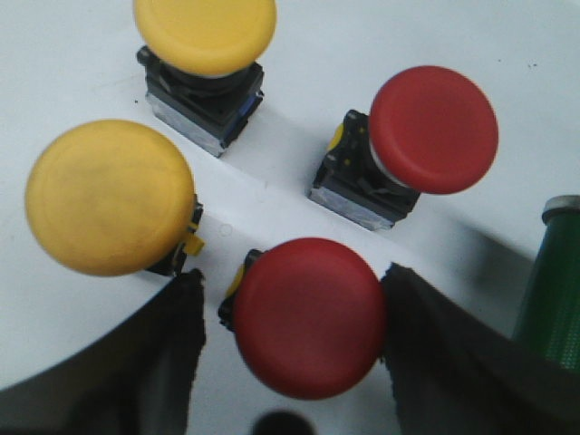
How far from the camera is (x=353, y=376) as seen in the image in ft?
0.35

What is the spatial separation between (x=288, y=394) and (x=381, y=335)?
0.03 meters

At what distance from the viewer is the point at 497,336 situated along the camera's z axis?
0.08 meters

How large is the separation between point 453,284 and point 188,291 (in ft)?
0.45

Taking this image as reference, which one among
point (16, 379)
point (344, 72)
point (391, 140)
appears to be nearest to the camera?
point (391, 140)

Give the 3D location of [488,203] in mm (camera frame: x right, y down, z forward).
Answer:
(93, 3, 210)

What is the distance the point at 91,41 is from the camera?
0.19 metres

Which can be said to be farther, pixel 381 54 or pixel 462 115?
pixel 381 54

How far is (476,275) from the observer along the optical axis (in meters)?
0.20

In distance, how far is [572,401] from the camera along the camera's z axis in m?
0.06

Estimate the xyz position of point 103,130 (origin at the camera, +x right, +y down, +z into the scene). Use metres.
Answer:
(-0.046, -0.017, 0.110)

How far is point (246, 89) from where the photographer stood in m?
0.16

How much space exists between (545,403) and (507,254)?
158mm

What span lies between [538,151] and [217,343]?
0.578ft

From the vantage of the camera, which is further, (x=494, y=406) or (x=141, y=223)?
(x=141, y=223)

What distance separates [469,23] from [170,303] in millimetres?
209

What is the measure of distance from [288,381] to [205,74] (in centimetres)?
8.2

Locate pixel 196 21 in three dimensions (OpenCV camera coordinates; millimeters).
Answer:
(-25, -47, 119)

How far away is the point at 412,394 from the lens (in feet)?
0.32

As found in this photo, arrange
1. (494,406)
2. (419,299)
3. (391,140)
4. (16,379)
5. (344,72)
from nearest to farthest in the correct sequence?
(494,406)
(419,299)
(391,140)
(16,379)
(344,72)

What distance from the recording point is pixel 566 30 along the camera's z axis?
23.9cm

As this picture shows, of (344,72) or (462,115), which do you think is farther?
(344,72)

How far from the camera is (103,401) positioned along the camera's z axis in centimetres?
6.5
